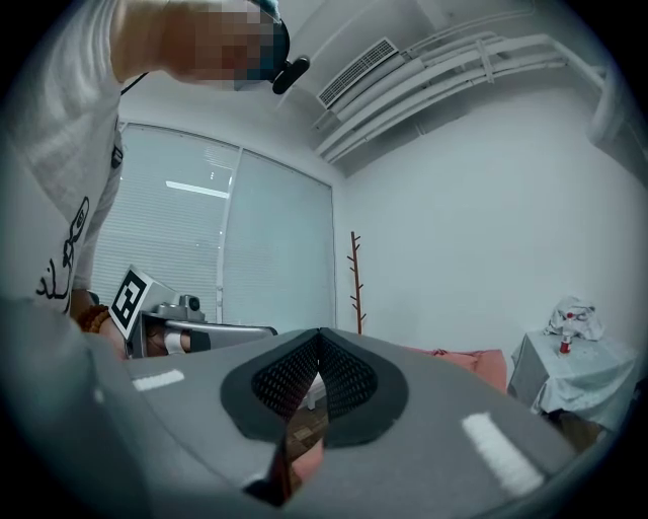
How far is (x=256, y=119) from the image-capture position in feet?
4.33

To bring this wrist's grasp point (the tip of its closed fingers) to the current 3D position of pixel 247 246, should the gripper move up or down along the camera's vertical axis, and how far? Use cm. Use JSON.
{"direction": "up", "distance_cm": 12.6}

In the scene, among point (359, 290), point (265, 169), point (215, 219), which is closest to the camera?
point (215, 219)

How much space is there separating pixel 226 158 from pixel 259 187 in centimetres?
41.0

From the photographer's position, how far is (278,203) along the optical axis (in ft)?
4.56

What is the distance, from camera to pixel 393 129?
1522 mm

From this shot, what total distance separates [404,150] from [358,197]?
0.80m

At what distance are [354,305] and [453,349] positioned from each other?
1.08 m

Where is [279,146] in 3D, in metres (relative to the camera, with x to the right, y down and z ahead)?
(-0.472, -1.232, 1.475)

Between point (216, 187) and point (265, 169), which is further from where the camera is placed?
point (265, 169)

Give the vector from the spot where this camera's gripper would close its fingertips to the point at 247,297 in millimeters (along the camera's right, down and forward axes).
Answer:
(-572, 272, 995)

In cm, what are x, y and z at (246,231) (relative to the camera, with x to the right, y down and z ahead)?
(-61.7, -19.8, 117.0)

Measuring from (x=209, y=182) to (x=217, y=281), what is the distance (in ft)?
2.60

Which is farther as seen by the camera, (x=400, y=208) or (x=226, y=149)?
(x=400, y=208)

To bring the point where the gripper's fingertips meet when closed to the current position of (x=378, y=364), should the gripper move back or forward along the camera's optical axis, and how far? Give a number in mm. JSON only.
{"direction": "back", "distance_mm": 38}

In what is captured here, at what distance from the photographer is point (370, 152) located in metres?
1.81

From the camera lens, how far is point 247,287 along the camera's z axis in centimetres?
111.4

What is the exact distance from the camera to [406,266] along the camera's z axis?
1369mm

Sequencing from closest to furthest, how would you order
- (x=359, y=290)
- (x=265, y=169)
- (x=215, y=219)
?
1. (x=215, y=219)
2. (x=265, y=169)
3. (x=359, y=290)

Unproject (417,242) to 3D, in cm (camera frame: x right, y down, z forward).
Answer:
(90.3, -12.3, 130.1)

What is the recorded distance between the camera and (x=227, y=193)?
3.594 feet

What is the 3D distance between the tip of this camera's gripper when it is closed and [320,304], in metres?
1.49

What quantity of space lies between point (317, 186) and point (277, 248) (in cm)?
94.0

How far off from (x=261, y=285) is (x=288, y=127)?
1921 mm

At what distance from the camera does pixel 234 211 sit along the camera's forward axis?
112.1 cm

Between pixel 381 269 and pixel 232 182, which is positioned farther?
pixel 381 269

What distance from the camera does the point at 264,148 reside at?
1.36 meters
